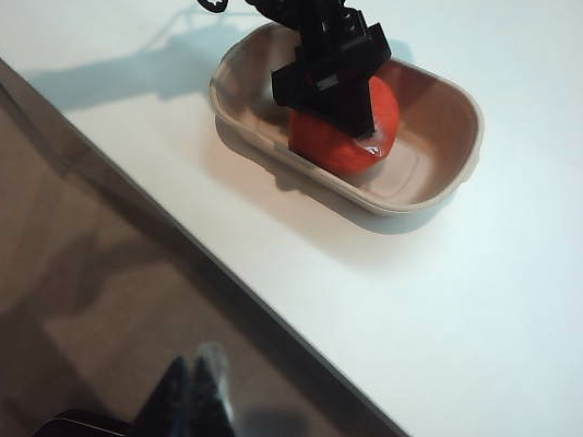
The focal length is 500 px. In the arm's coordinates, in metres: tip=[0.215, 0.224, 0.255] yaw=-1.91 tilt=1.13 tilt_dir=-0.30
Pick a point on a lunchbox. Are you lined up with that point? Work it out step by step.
Lunchbox: at (429, 175)
Going straight down, the gripper lands: below the image
Gap right in the image ≈ 0.125 m
Gap up in the image ≈ 0.180 m
Image right, in the arm's axes = (cos(yaw), sin(yaw)) = (cos(-1.91), sin(-1.91)) = (-0.333, -0.943)
Image up, in the arm's axes = (-sin(yaw), cos(yaw)) = (0.943, -0.333)
Move = gap right × image right + gap up × image up = 0.125 × (-0.333, -0.943) + 0.180 × (0.943, -0.333) = (0.128, -0.178) m
Target = tip + move = (0.215, 0.224) + (0.128, -0.178) = (0.343, 0.046) m
Length of the move = √(0.128² + (-0.178)²) = 0.219 m
Lined up (within 0.02 m)? 0.219 ≥ 0.02, so no
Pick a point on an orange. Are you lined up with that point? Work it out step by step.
Orange: at (382, 108)
Going straight down, the gripper lands: below the image
Gap right in the image ≈ 0.086 m
Gap up in the image ≈ 0.200 m
Image right, in the arm's axes = (cos(yaw), sin(yaw)) = (cos(-1.91), sin(-1.91)) = (-0.333, -0.943)
Image up, in the arm's axes = (-sin(yaw), cos(yaw)) = (0.943, -0.333)
Move = gap right × image right + gap up × image up = 0.086 × (-0.333, -0.943) + 0.200 × (0.943, -0.333) = (0.160, -0.148) m
Target = tip + move = (0.215, 0.224) + (0.160, -0.148) = (0.375, 0.076) m
Length of the move = √(0.160² + (-0.148)²) = 0.218 m
Lined up (within 0.02 m)? 0.218 ≥ 0.02, so no
